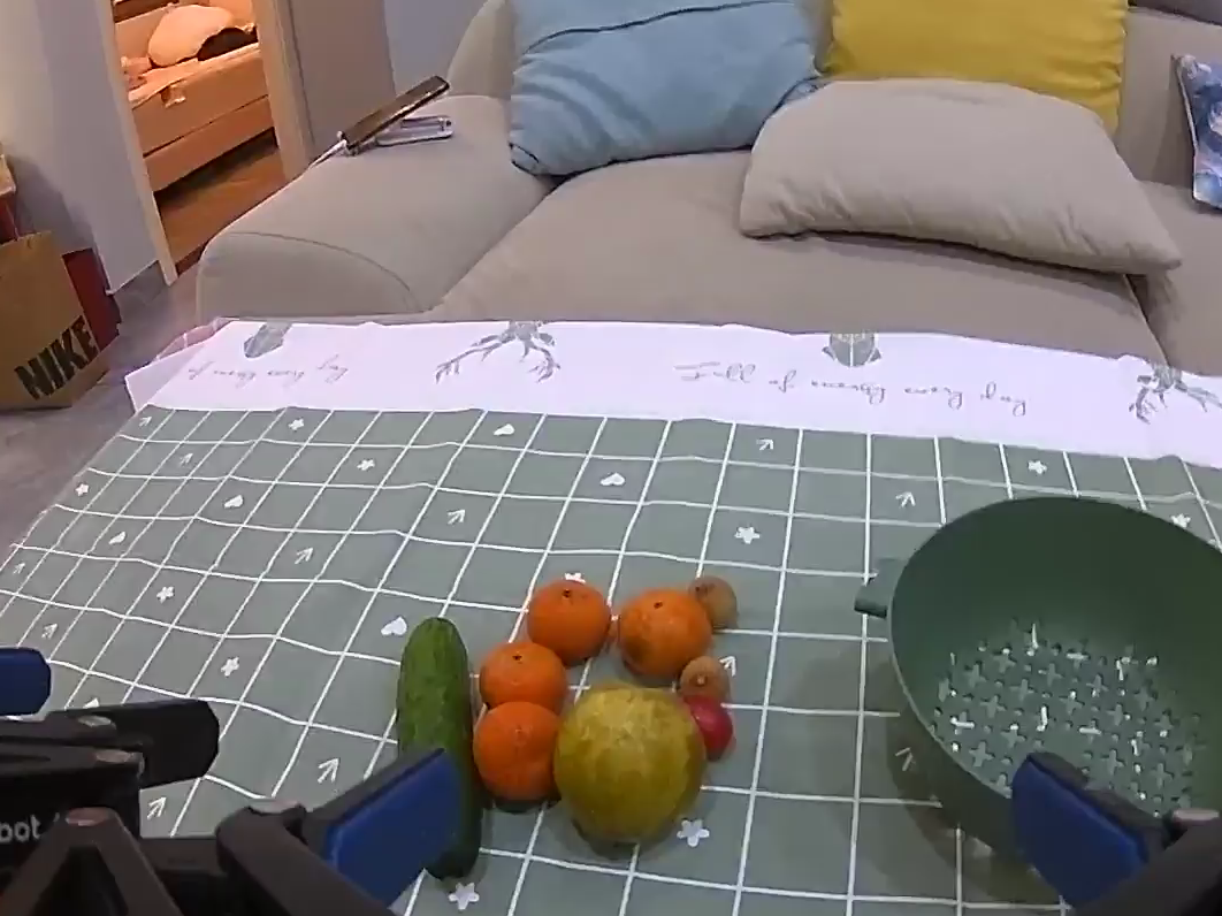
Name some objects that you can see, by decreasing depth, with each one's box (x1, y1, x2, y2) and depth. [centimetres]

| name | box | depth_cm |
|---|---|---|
| beige pillow | [147, 5, 235, 67] | 324.6 |
| beige pillow | [740, 79, 1181, 274] | 80.2 |
| small brown fruit | [690, 575, 739, 631] | 45.6 |
| small brown fruit | [678, 655, 731, 703] | 41.7 |
| small red fruit | [682, 696, 734, 761] | 39.8 |
| green cucumber | [396, 618, 484, 879] | 39.0 |
| yellow round fruit | [553, 686, 705, 844] | 33.8 |

